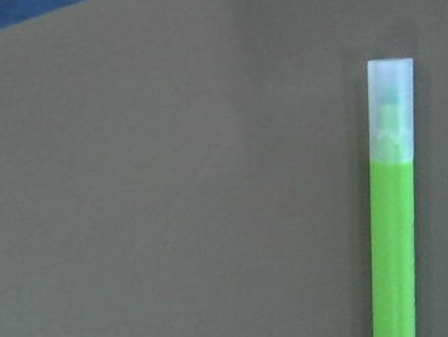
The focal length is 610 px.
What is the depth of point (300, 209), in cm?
23.1
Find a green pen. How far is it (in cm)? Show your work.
Position in the image: (389, 127)
Edge pixels: (371, 239), (413, 238)
Span in pixels = √((413 - 371)² + (239 - 238)²) = 42 px
Physical span ≈ 1.5 cm
Depth = focal length × physical span / span in pixels = 610 × 1.5 / 42 = 21.8 cm
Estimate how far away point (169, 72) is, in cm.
22.0
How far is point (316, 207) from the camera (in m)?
0.23
